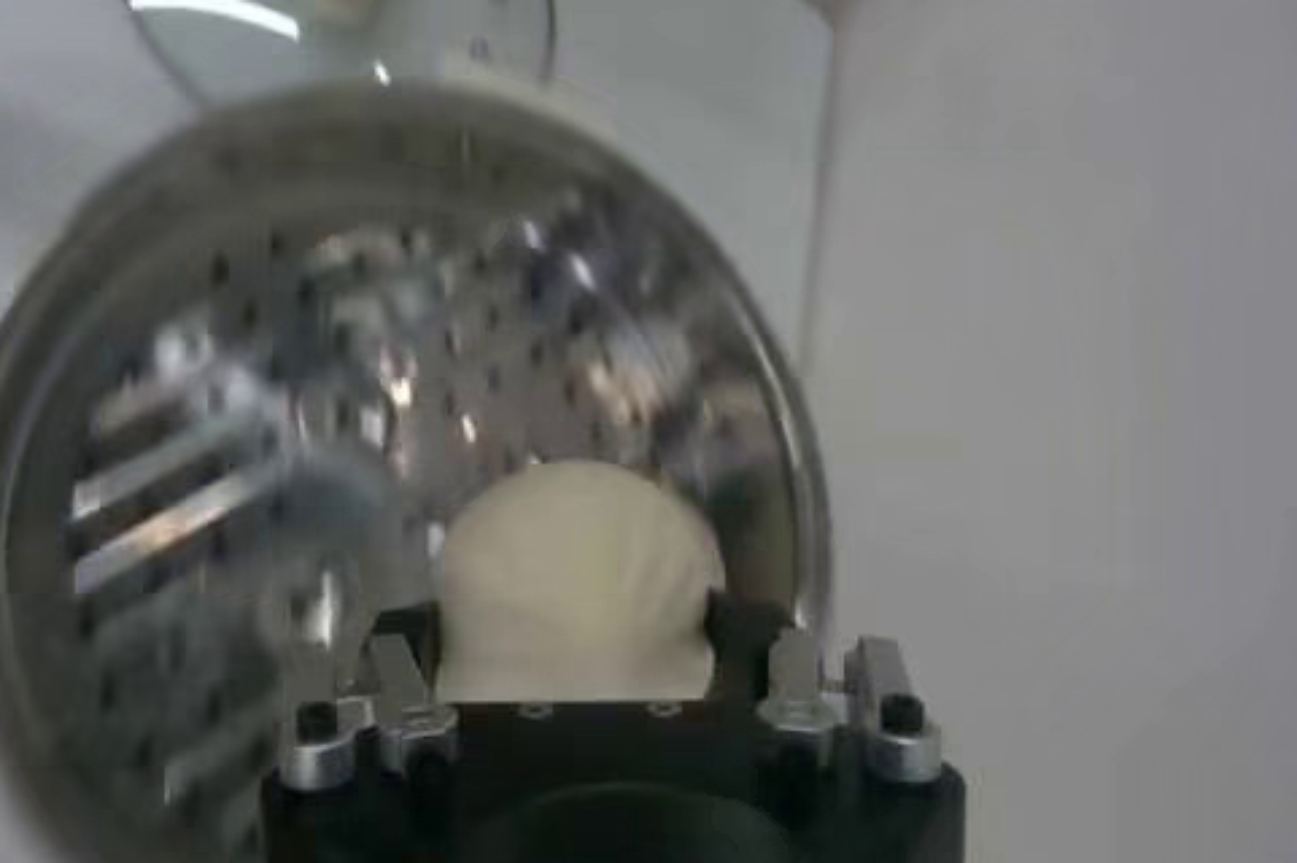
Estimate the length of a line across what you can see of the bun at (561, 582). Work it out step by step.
Real size ≈ 7.2 cm
Edge pixels: (443, 582), (724, 582)
Size in the image = 724 − 443 = 281 px
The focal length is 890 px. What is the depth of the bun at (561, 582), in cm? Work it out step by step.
Distance from the camera = focal length × real size / size in the image = 890 × 7.2 / 281 = 22.8 cm
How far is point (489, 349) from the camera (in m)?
0.378
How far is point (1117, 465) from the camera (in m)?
0.428
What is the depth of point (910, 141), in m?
0.637
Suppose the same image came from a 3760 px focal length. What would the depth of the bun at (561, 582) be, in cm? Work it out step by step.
Distance from the camera = focal length × real size / size in the image = 3760 × 7.2 / 281 = 96.3 cm
